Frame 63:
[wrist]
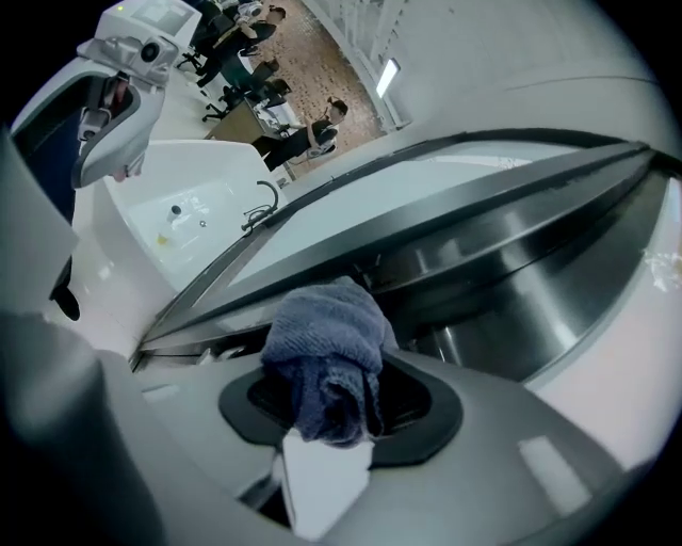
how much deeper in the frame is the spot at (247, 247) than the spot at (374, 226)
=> about 50.1 in
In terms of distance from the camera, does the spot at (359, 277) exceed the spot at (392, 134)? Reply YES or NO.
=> NO
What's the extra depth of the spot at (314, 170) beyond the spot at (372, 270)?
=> about 84.4 in
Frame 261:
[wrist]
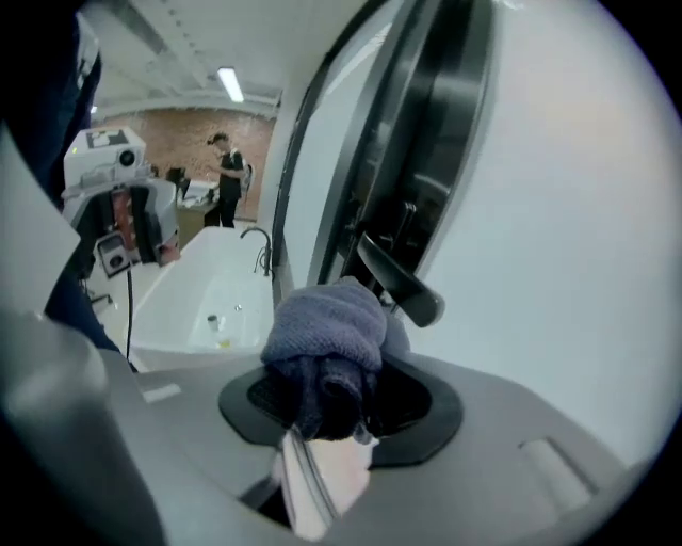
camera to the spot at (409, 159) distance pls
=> about 6.5 in
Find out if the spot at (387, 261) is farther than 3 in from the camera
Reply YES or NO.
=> YES
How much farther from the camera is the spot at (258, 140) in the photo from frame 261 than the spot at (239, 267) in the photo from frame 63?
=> 64.6 in
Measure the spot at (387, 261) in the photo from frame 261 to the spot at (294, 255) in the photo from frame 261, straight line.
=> about 38.1 in
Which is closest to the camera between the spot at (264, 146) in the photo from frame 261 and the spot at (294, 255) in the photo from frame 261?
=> the spot at (294, 255) in the photo from frame 261
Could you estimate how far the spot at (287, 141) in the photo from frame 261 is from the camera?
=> about 79.2 in
